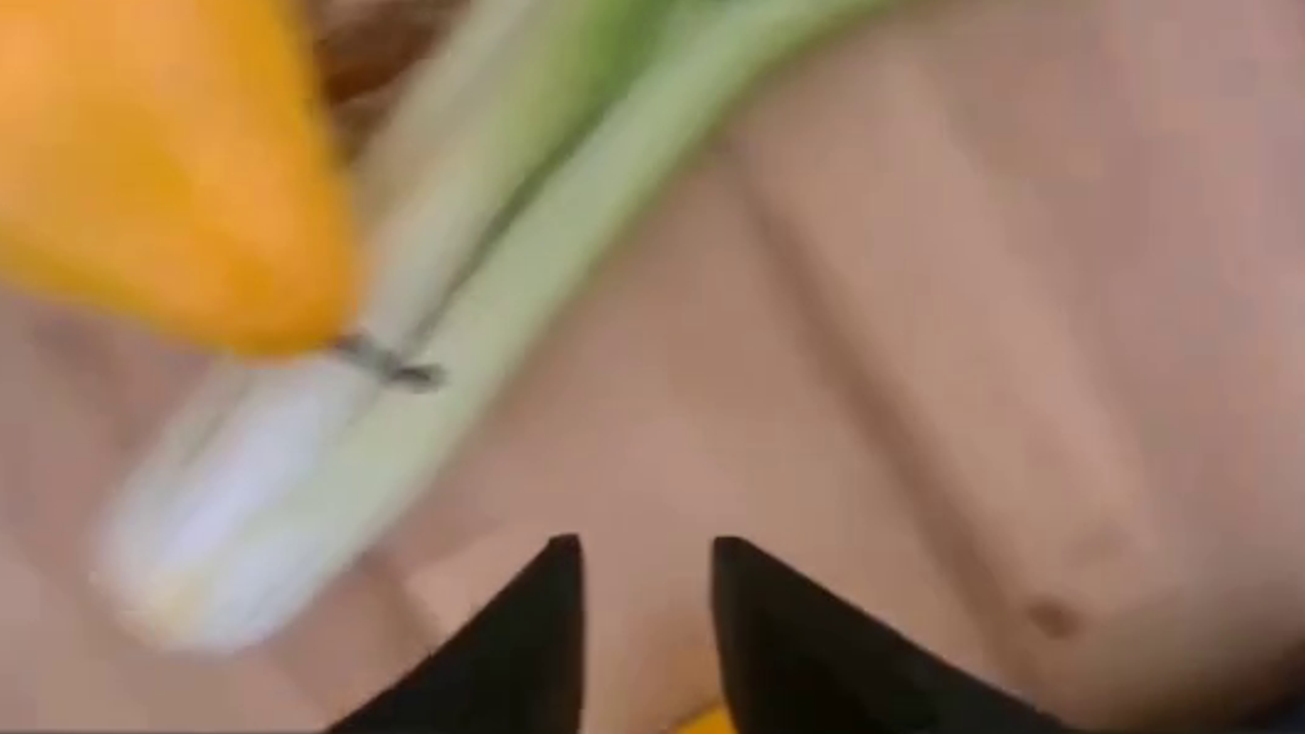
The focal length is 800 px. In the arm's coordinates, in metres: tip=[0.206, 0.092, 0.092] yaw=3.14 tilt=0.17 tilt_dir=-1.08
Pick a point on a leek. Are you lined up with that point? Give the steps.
Leek: pixel (444, 350)
Spot straight below the gripper: (656, 412)
Offset right in the image ≈ -0.057 m
Offset up in the image ≈ 0.016 m
Image right, in the arm's axes = (cos(yaw), sin(yaw)) = (cos(3.14), sin(3.14)) = (-1.000, 0.002)
Image up, in the arm's axes = (-sin(yaw), cos(yaw)) = (-0.002, -1.000)
Move = offset right × image right + offset up × image up = -0.057 × (-1.000, 0.002) + 0.016 × (-0.002, -1.000) = (0.057, -0.016) m
New position = tip + move = (0.206, 0.092) + (0.057, -0.016) = (0.263, 0.076) m
Distance to move = √(0.057² + (-0.016)²) = 0.059 m
Lined up (within 0.02 m)? 0.059 ≥ 0.02, so no
